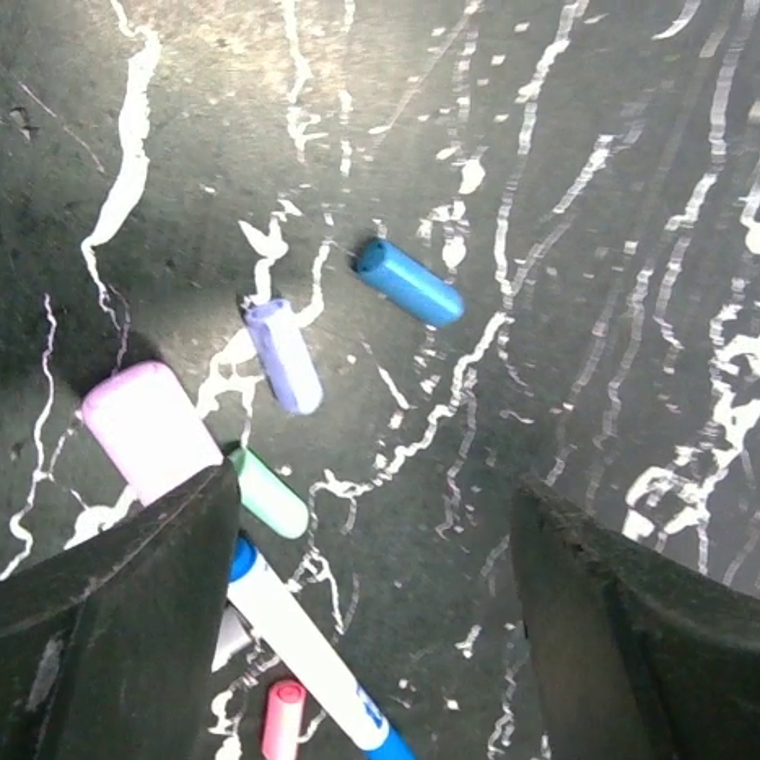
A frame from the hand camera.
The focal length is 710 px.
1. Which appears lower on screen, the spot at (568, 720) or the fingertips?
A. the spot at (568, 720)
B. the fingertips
A. the spot at (568, 720)
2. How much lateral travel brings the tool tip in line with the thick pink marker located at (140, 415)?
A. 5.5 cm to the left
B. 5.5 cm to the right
A. 5.5 cm to the left
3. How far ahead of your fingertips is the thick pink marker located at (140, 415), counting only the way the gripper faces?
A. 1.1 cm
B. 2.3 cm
B. 2.3 cm
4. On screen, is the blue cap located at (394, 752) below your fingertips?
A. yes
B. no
A. yes
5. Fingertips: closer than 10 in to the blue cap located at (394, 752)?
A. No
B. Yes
B. Yes
